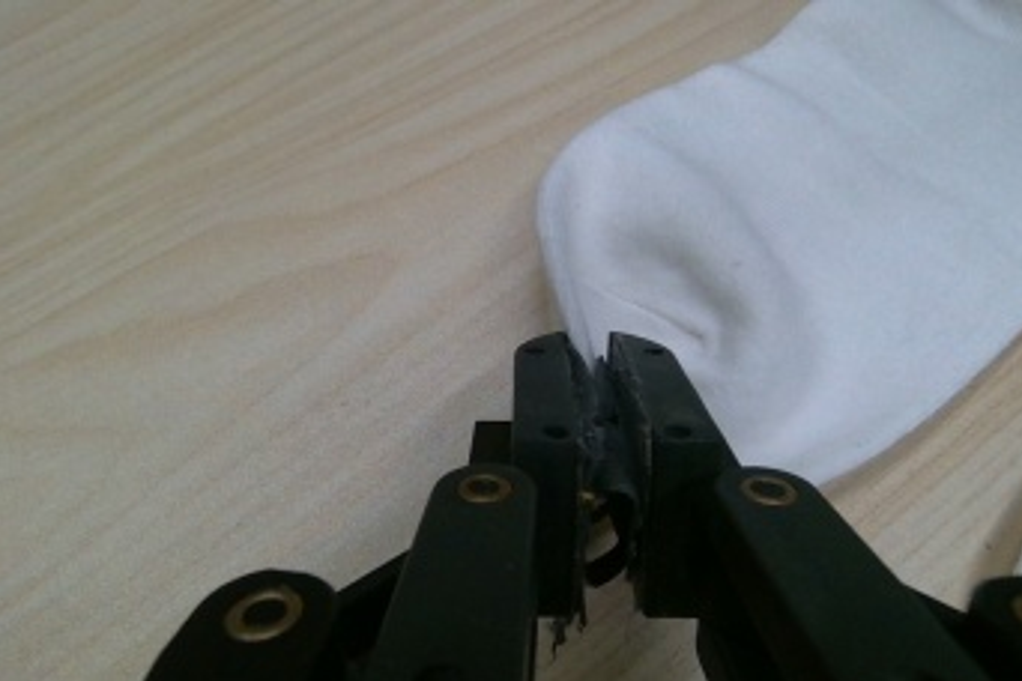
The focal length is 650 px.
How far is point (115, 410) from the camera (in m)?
0.116
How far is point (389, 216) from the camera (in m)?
0.133
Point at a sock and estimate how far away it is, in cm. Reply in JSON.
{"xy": [826, 216], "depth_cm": 11.7}
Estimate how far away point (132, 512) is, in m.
0.109
